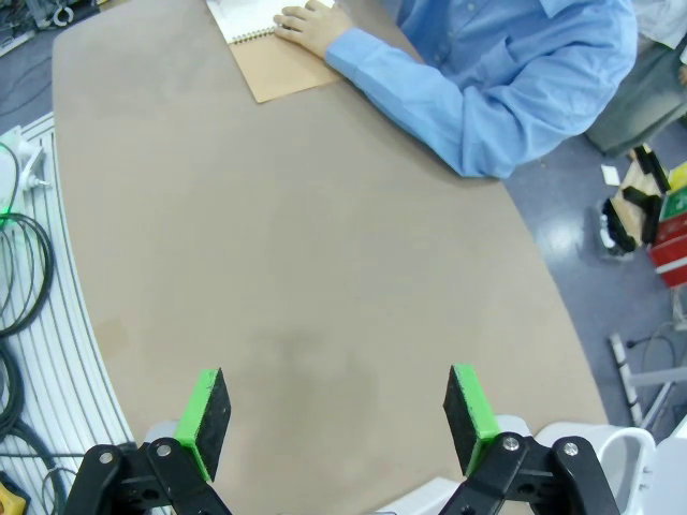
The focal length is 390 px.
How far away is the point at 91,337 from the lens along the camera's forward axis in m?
0.524

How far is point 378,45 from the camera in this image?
1.667 ft

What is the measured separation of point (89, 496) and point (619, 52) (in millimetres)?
641

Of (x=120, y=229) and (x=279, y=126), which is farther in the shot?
(x=279, y=126)

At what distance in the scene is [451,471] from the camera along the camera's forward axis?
429 mm

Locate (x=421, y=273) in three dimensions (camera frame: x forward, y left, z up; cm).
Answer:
(48.6, -9.9, -0.6)

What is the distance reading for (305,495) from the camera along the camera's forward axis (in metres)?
0.399

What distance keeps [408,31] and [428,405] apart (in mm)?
642

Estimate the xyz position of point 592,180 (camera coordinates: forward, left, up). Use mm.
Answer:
(1719, -1303, 458)

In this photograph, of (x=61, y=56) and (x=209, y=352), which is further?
(x=61, y=56)

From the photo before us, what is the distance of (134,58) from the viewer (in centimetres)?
50.6

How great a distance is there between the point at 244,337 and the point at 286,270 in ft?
0.304

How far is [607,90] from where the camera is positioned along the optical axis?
412mm

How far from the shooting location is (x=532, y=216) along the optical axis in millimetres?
1587

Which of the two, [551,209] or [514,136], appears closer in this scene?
[514,136]

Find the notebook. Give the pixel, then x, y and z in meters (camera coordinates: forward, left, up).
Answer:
(281, 72), at (0.530, 0.092, 0.293)

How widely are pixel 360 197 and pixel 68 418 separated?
1.888ft

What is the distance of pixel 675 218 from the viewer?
1602mm
